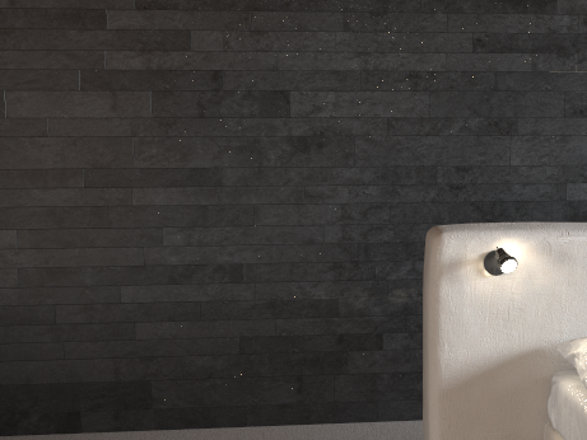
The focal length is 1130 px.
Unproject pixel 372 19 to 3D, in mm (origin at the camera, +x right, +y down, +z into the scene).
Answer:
(356, -890, 5095)

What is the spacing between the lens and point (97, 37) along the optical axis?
5071mm

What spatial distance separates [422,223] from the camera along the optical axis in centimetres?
522

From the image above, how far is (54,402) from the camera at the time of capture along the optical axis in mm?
5269

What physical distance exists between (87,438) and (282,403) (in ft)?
2.93

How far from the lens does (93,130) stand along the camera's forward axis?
5.12 metres

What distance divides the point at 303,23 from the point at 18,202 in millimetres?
1484

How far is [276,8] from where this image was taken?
508cm

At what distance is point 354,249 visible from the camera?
5221 millimetres

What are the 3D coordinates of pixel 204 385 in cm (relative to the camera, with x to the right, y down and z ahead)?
(-41, 77, 528)

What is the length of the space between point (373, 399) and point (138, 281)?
1.22 meters

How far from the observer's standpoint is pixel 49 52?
16.6 ft

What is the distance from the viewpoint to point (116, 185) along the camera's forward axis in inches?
203

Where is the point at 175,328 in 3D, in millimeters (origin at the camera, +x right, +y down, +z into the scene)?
(-538, 501, 5242)

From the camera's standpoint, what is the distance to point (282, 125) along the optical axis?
514 centimetres

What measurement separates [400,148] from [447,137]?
222 millimetres

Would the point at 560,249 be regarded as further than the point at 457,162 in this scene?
No

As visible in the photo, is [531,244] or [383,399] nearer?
[531,244]

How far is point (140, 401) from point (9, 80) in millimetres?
1534

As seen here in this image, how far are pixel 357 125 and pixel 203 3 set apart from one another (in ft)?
2.79
